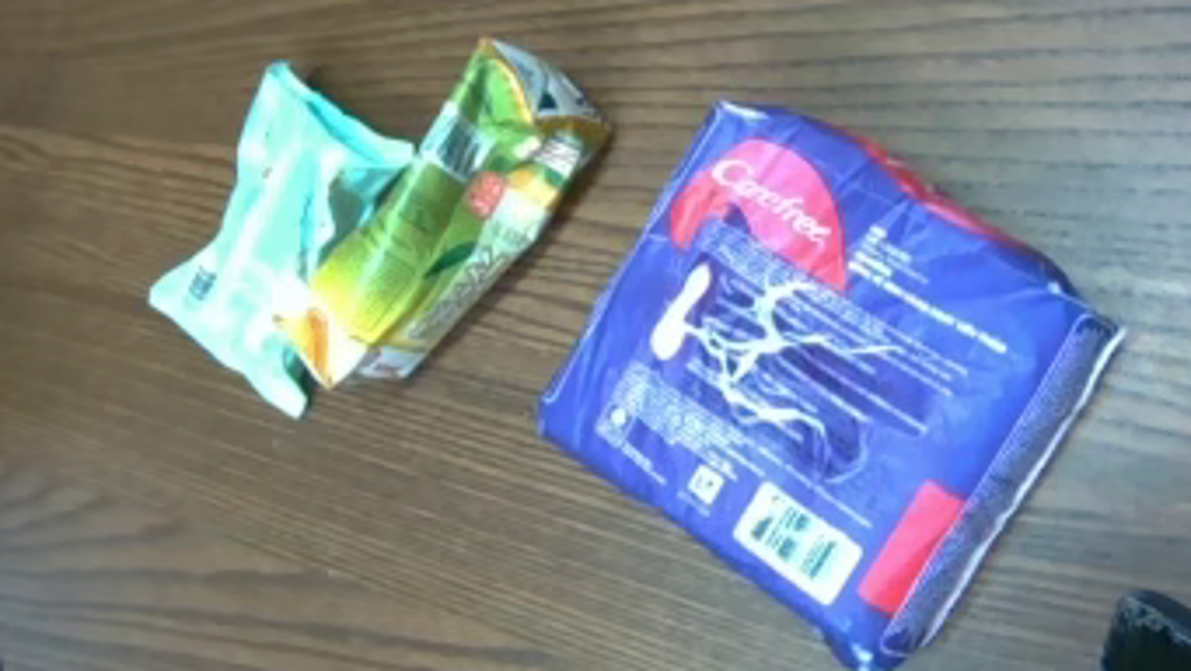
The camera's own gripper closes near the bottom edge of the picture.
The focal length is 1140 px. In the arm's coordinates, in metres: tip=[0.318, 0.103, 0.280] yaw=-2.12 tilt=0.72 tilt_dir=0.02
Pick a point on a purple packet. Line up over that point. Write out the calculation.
Purple packet: at (826, 379)
Where the gripper would land: (918, 493)
Error right in the image ~ -0.023 m
Error up in the image ~ 0.030 m
Image right, in the arm's axes = (cos(yaw), sin(yaw)) = (cos(-2.12), sin(-2.12)) = (-0.522, -0.853)
Image up, in the arm's axes = (-sin(yaw), cos(yaw)) = (0.853, -0.522)
Move = error right * image right + error up * image up = -0.023 * (-0.522, -0.853) + 0.030 * (0.853, -0.522) = (0.038, 0.004) m
New position = tip + move = (0.318, 0.103) + (0.038, 0.004) = (0.356, 0.107) m
Distance to move = sqrt(0.038**2 + 0.004**2) = 0.038 m
Lined up to begin with (within 0.02 m)? 0.038 >= 0.02, so no
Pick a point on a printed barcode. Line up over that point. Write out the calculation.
Printed barcode: at (805, 550)
Where the gripper would land: (918, 493)
Error right in the image ~ -0.031 m
Error up in the image ~ -0.017 m
Image right, in the arm's axes = (cos(yaw), sin(yaw)) = (cos(-2.12), sin(-2.12)) = (-0.522, -0.853)
Image up, in the arm's axes = (-sin(yaw), cos(yaw)) = (0.853, -0.522)
Move = error right * image right + error up * image up = -0.031 * (-0.522, -0.853) + (-0.017) * (0.853, -0.522) = (0.002, 0.035) m
New position = tip + move = (0.318, 0.103) + (0.002, 0.035) = (0.320, 0.138) m
Distance to move = sqrt(0.002**2 + 0.035**2) = 0.035 m
Lined up to begin with (within 0.02 m)? 0.035 >= 0.02, so no
